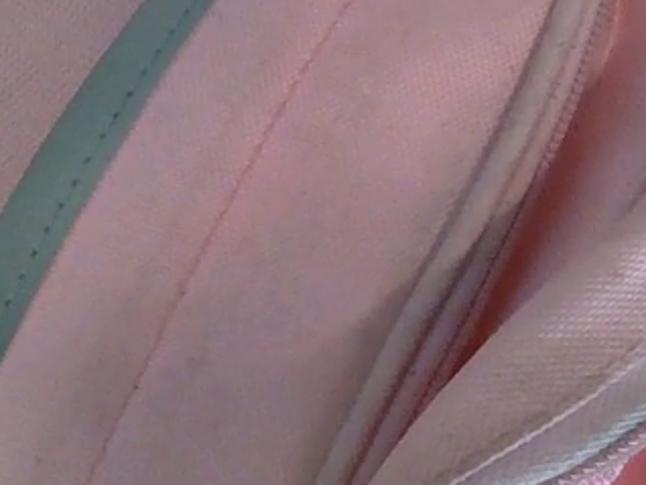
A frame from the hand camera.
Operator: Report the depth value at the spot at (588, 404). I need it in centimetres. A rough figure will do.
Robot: 9
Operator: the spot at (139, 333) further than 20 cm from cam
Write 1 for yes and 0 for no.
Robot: 0
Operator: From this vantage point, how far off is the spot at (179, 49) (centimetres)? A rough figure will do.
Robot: 11
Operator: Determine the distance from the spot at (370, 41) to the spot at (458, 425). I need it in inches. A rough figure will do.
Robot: 2
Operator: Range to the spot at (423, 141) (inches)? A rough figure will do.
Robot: 4
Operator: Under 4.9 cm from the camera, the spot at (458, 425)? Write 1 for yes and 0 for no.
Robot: 0
